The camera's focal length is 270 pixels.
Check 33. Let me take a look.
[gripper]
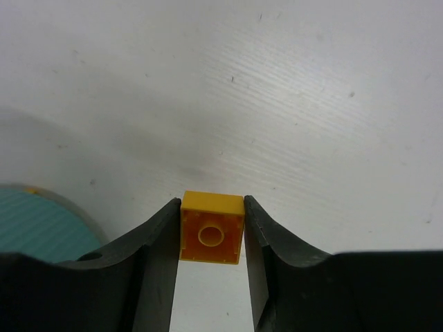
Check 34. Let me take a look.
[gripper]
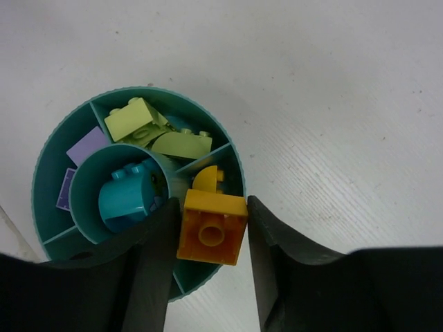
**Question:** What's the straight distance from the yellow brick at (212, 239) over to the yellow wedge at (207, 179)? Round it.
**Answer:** 8 centimetres

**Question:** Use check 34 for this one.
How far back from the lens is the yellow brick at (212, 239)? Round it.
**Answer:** 14 centimetres

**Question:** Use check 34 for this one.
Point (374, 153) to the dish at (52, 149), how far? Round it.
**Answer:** 28 centimetres

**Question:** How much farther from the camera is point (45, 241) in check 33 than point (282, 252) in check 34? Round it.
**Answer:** 8 centimetres

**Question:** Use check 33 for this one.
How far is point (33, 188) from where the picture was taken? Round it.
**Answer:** 21 centimetres

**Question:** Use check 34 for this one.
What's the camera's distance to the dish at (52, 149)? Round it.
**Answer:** 19 centimetres

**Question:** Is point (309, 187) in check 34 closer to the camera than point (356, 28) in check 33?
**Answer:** no

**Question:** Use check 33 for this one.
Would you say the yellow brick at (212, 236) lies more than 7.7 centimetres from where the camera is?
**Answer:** yes

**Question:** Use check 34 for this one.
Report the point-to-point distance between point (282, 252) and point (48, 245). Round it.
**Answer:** 18 centimetres

